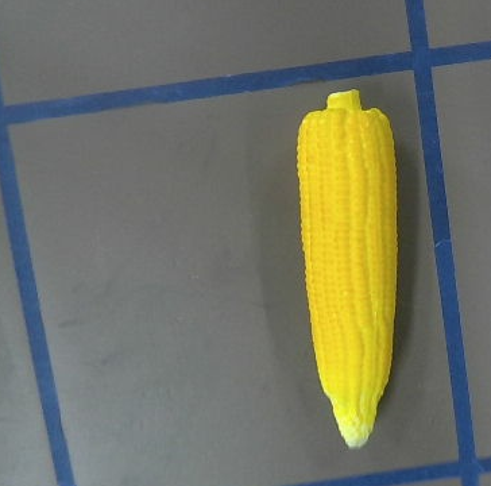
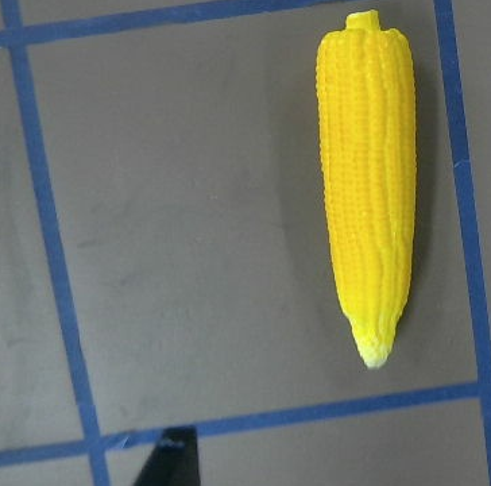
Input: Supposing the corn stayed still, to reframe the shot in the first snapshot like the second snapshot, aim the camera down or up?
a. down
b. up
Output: a
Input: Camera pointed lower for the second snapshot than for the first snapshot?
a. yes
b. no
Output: a
